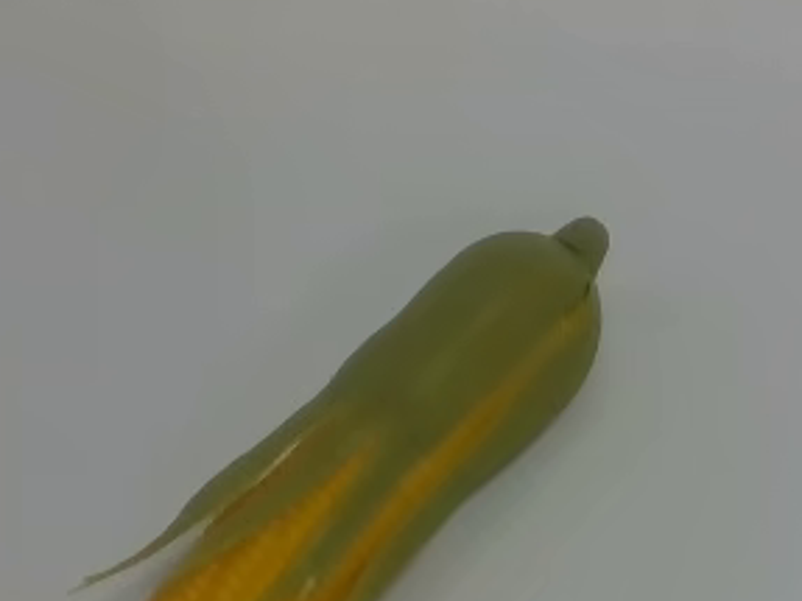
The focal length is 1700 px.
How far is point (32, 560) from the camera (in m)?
0.458
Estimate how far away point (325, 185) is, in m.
0.541
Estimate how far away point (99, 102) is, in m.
0.575
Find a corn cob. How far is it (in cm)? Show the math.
Pixel: (333, 504)
Edge pixels: (279, 425), (403, 566)
Size in the image = sqrt((403 - 279)**2 + (566 - 425)**2) = 188 px
True size ~ 4.7 cm
Depth = focal length * true size / size in the image = 1700 * 4.7 / 188 = 42.5 cm
